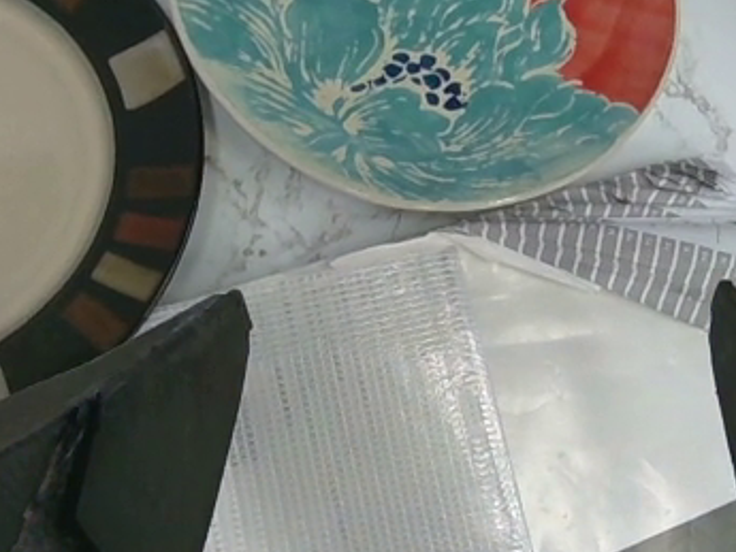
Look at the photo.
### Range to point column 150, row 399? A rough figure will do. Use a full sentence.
The distance from the camera to point column 150, row 399 comes out to 0.11 metres.

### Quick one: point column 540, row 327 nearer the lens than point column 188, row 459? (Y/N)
N.

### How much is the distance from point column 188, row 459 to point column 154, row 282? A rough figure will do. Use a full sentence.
The distance of point column 188, row 459 from point column 154, row 282 is about 0.19 metres.

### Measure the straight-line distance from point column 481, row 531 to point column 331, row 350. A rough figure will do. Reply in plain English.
Straight-line distance, point column 481, row 531 to point column 331, row 350: 0.09 metres.

